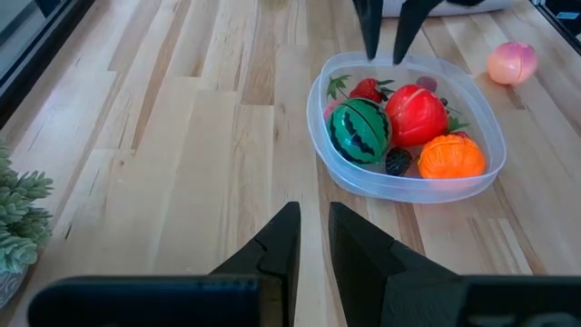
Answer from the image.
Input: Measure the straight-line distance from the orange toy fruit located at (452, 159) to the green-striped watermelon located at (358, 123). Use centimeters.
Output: approximately 8.4 centimeters
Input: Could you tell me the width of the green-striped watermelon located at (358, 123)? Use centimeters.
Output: approximately 5.0 centimeters
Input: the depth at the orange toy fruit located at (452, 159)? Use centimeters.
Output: approximately 24.0 centimeters
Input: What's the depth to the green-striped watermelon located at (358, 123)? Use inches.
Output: approximately 9.3 inches
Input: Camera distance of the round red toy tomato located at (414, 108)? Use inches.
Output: approximately 10.1 inches
